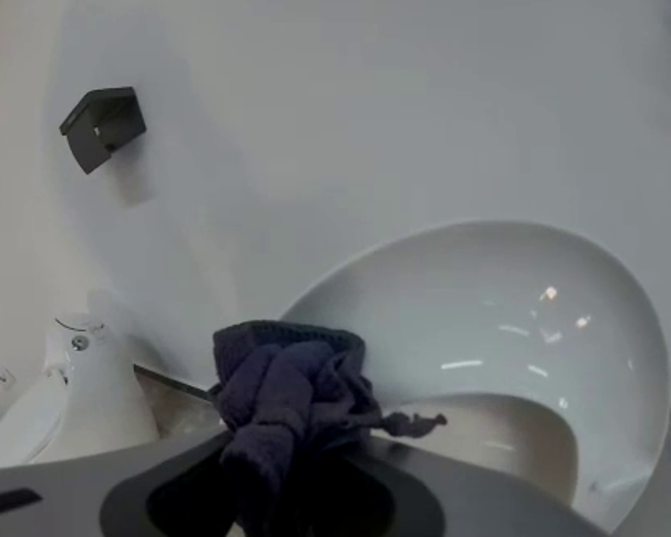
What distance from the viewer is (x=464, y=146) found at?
32.8 centimetres

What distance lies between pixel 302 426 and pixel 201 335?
2.417 ft

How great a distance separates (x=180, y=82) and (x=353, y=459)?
0.56 metres

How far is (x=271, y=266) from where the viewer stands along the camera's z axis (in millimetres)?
491

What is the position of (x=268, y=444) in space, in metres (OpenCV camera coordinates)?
(-0.019, 0.057, 0.065)

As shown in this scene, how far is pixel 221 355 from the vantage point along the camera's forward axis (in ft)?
0.30

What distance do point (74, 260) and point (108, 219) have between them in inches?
19.15

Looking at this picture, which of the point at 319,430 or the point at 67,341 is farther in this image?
the point at 67,341

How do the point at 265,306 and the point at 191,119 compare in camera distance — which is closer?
the point at 191,119

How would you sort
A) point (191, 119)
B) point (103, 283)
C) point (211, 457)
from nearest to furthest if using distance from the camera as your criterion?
point (211, 457), point (191, 119), point (103, 283)

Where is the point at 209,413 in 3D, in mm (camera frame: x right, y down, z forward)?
(-520, 626, 847)

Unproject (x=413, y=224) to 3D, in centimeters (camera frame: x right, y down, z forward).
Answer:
(12.3, -6.9, 39.4)

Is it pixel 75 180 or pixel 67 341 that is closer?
pixel 67 341

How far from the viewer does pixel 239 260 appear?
50.2 centimetres

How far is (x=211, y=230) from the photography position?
1.581 feet

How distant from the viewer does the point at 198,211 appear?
465mm

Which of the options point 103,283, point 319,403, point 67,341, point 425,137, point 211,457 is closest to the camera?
point 211,457

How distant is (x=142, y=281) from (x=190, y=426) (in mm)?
658

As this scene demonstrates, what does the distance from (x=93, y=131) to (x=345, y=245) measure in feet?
1.73

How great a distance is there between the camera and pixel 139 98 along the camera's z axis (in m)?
0.36

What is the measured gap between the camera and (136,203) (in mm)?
487

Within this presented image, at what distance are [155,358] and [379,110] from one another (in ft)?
3.89

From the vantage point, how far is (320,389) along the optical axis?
0.09m
